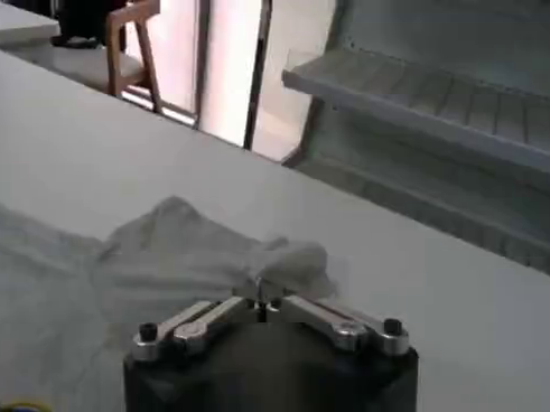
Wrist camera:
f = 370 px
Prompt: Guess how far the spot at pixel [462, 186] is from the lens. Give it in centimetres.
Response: Depth: 118.3 cm.

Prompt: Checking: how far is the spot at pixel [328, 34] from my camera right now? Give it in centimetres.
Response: It's about 117.8 cm away.

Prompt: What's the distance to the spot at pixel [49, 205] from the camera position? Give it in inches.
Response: Around 11.4 in.

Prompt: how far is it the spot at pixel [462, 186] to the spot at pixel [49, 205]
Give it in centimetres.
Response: Best guess: 117.3 cm.

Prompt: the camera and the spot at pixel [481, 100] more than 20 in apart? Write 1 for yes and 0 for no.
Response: 1

